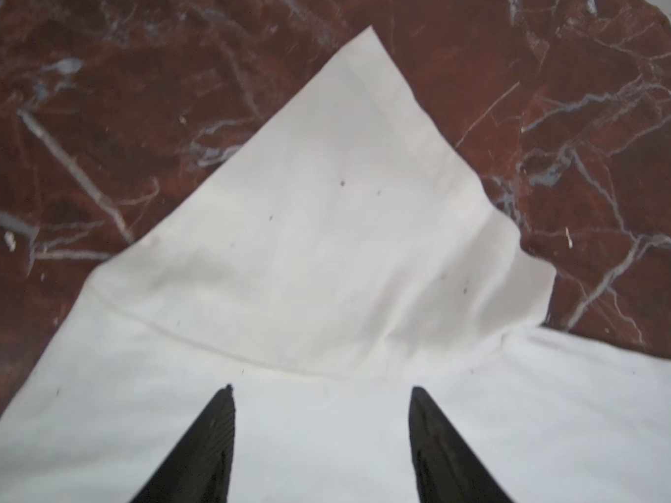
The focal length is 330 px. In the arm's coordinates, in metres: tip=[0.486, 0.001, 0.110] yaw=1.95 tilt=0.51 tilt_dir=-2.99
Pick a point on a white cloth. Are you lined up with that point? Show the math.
White cloth: at (337, 279)
Going straight down, the gripper lands at: (296, 320)
Error right in the picture ≈ 0.025 m
Error up in the picture ≈ 0.021 m
Picture right, in the arm's axes = (cos(yaw), sin(yaw)) = (cos(1.95), sin(1.95)) = (-0.370, 0.929)
Picture up, in the arm's axes = (-sin(yaw), cos(yaw)) = (-0.929, -0.370)
Move = error right × picture right + error up × picture up = 0.025 × (-0.370, 0.929) + 0.021 × (-0.929, -0.370) = (-0.029, 0.015) m
New position = tip + move = (0.486, 0.001) + (-0.029, 0.015) = (0.457, 0.016) m
Length of the move = √((-0.029)² + 0.015²) = 0.033 m
Lined up (within 0.02 m)? 0.033 ≥ 0.02, so no
